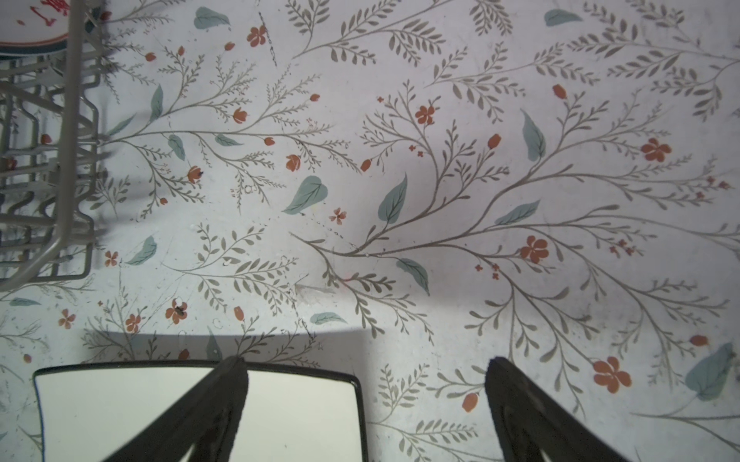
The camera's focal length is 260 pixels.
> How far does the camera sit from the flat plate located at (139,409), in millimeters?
The depth is 164 millimeters.
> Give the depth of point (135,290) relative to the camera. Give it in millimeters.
Roughly 191 millimeters from the viewpoint.
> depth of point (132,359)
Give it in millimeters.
Roughly 186 millimeters from the viewpoint.
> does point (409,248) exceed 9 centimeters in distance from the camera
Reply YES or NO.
YES.
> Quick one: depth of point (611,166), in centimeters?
Somewhere near 15.8 centimeters.
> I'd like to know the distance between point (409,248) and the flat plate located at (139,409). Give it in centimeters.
Estimated: 19.7 centimeters.
